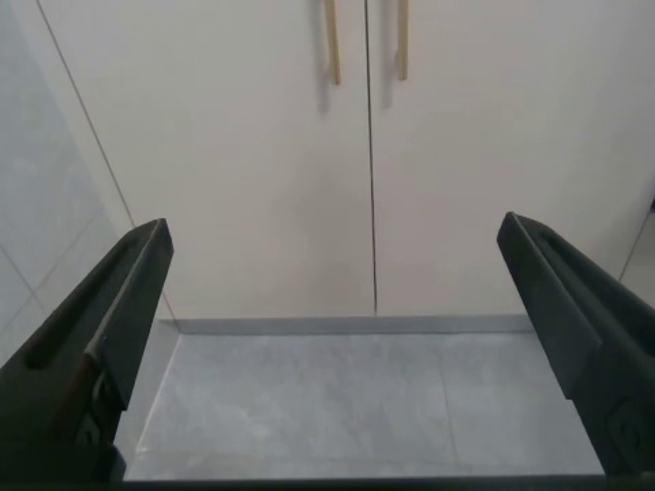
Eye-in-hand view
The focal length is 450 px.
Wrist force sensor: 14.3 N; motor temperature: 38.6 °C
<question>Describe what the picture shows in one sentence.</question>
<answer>Two dark gripper fingers frame a pair of pale closed doors with slim vertical handles, above a grey tiled floor.</answer>
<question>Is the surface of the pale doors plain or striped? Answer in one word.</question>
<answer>Plain</answer>
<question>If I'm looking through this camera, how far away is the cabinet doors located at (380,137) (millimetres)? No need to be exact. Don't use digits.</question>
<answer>Six hundred thirty-nine millimetres</answer>
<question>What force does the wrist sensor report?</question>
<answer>14.3 N</answer>
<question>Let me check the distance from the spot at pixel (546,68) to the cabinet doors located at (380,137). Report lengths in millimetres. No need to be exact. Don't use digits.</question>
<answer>Two hundred twenty-four millimetres</answer>
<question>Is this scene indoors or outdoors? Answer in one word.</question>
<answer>Indoors</answer>
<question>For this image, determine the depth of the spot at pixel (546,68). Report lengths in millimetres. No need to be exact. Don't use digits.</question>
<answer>Five hundred seventy-two millimetres</answer>
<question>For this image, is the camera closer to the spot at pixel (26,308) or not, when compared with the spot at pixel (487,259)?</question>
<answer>Yes</answer>
